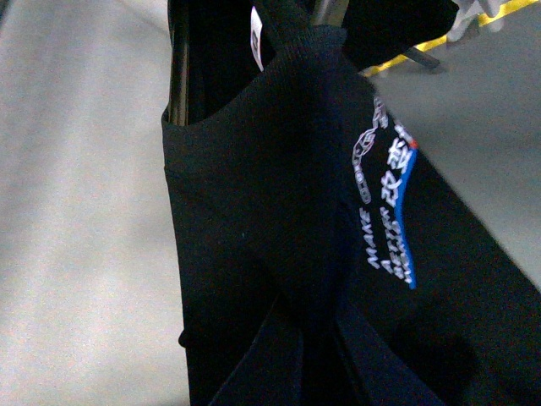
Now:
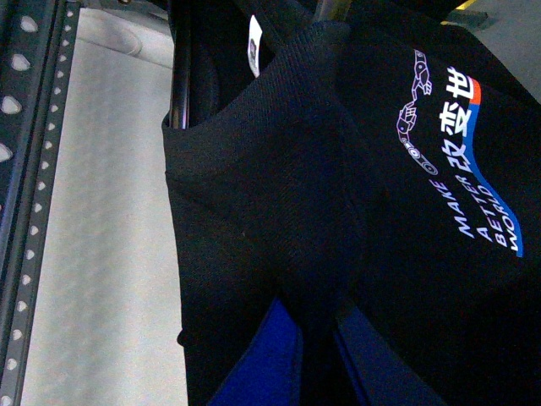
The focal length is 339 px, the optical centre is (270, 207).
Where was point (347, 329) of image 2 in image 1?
on the gripper
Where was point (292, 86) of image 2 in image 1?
moved
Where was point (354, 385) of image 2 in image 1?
on the gripper
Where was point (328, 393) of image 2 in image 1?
on the gripper
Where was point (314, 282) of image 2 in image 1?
on the gripper
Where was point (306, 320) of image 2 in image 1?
on the gripper
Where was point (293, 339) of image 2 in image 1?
on the gripper
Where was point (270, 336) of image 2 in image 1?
on the gripper
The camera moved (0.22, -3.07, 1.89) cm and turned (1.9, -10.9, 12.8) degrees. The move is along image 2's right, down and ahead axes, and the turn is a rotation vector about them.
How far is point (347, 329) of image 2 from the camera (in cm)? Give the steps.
In image 1: it moves with the camera, so can't triangulate
Depth ≈ 7.2 cm
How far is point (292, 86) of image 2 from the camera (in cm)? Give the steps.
In image 1: it moved, so can't triangulate
Depth ≈ 7.8 cm
